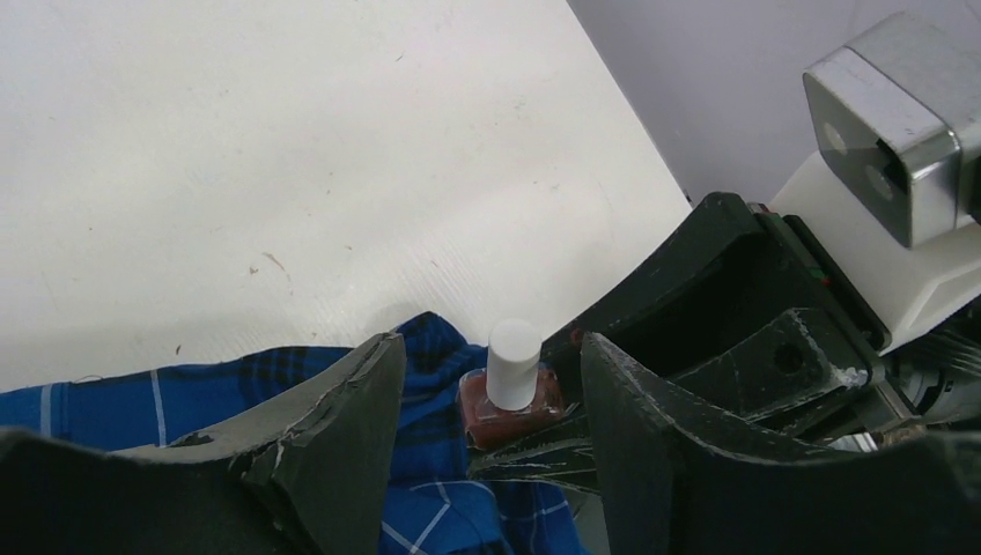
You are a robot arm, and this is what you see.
Question: Which way does the little bottle need to move relative to the camera to reach the cloth seen at x=451, y=515, farther or closer?
Answer: Farther

Question: With respect to the white cap seen at x=516, y=338, what is the relative position of the little bottle seen at x=509, y=398 along the camera's left/right, up/down and forward/back axes?
Answer: Left by 0.1 in, down by 0.8 in, forward by 0.5 in

Question: In the displayed image, does the cloth seen at x=451, y=515 lie down or up relative to the white cap seen at x=516, y=338?
Answer: Down

Question: Check this for me: is the white cap seen at x=516, y=338 wider than 1 in? (yes/no)
Answer: No

